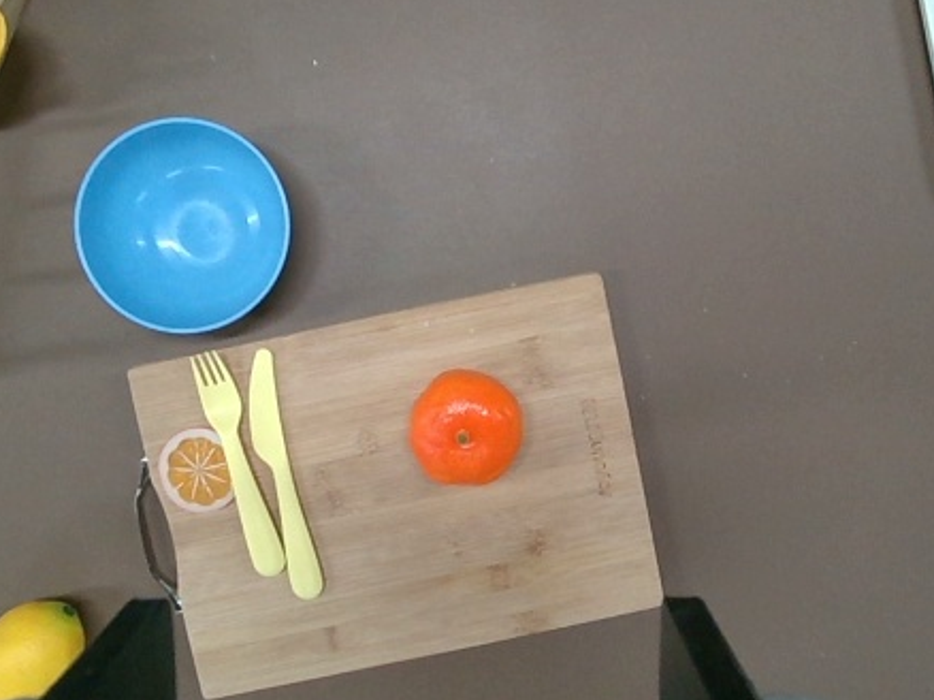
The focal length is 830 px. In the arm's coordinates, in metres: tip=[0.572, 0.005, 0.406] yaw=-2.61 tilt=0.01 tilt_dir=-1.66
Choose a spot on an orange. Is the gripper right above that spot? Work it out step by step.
Orange: pixel (468, 417)
Going straight down, the gripper lands at: (453, 350)
Error right in the image ~ 0.009 m
Error up in the image ~ -0.034 m
Image right, in the arm's axes = (cos(yaw), sin(yaw)) = (cos(-2.61), sin(-2.61)) = (-0.862, -0.507)
Image up, in the arm's axes = (-sin(yaw), cos(yaw)) = (0.507, -0.862)
Move = error right * image right + error up * image up = 0.009 * (-0.862, -0.507) + (-0.034) * (0.507, -0.862) = (-0.025, 0.025) m
Target = tip + move = (0.572, 0.005) + (-0.025, 0.025) = (0.547, 0.030) m
Length of the move = sqrt((-0.025)**2 + 0.025**2) = 0.035 m
Lined up (within 0.02 m)? 0.035 >= 0.02, so no
